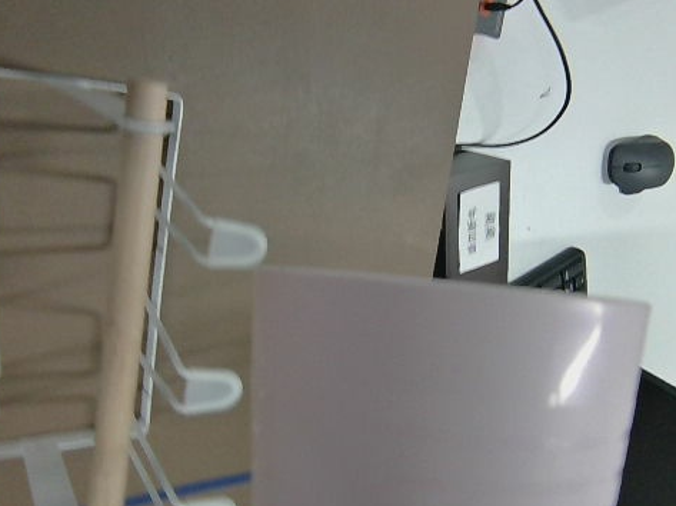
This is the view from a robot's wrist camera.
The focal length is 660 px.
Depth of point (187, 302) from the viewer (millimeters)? 443 millimeters
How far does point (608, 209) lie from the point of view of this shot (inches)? 32.2 inches
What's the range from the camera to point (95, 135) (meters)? 0.381 meters
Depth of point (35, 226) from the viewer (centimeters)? 38.0 centimeters
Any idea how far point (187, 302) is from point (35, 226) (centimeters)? 10.8 centimeters
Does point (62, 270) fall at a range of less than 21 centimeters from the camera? no
